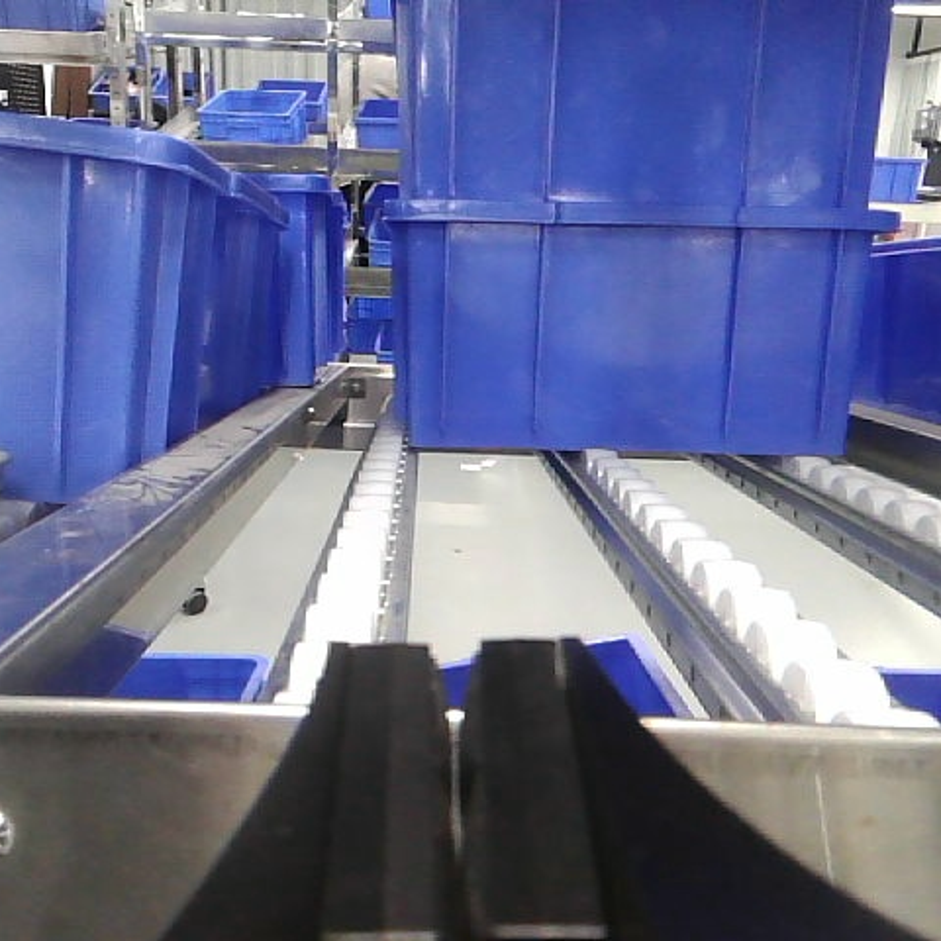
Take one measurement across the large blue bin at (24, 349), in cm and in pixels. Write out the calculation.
Physical span ~ 16.1 cm
Opposite edges: (7, 488), (53, 122)
Span in pixels = sqrt((53 - 7)**2 + (488 - 122)**2) = 369 px
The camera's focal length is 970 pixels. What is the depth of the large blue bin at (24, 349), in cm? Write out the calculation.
Distance = focal length * physical span / span in pixels = 970 * 16.1 / 369 = 42.3 cm
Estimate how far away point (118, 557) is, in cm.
32.4
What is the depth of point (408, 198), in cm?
67.2
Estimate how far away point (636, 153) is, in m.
0.639
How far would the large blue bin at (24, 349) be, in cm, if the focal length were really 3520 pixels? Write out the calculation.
Distance = focal length * physical span / span in pixels = 3520 * 16.1 / 369 = 153.6 cm
